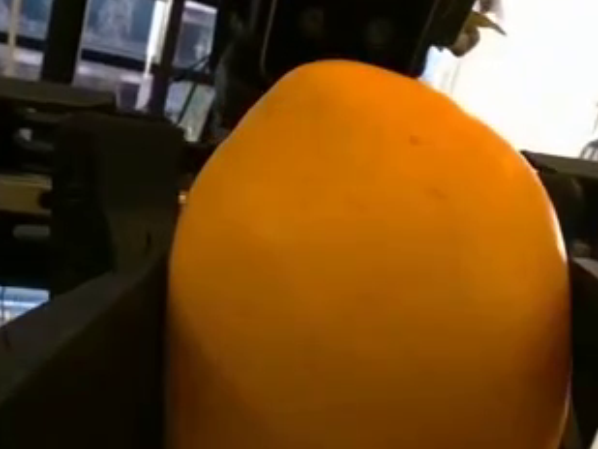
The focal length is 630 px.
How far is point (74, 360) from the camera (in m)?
0.071
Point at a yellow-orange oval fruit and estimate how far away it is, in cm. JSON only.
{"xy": [368, 366], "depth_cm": 8.5}
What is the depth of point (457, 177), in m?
0.091
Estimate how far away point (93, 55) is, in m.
2.684
